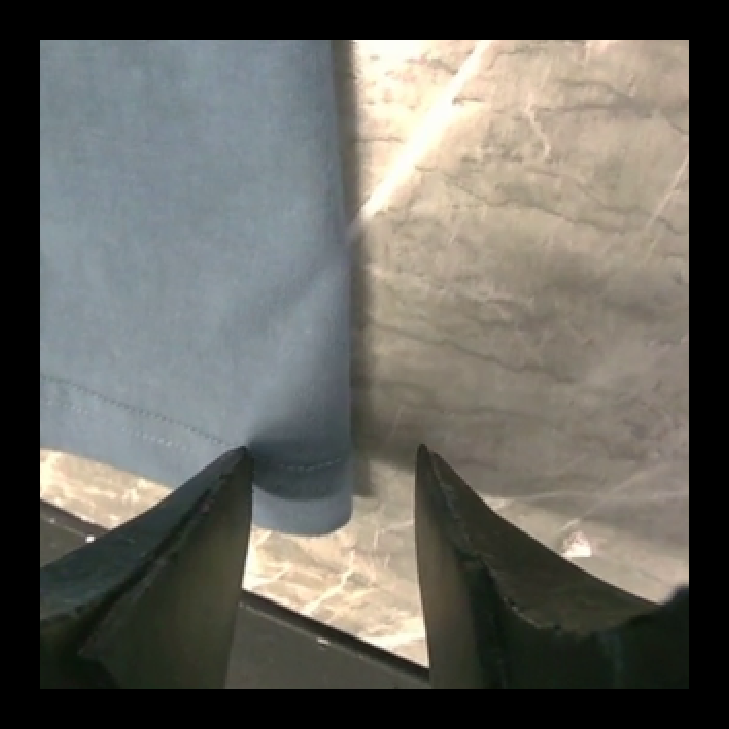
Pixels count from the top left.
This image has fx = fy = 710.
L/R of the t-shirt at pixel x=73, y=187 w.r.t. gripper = left
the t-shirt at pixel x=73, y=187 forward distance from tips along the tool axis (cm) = 3.1
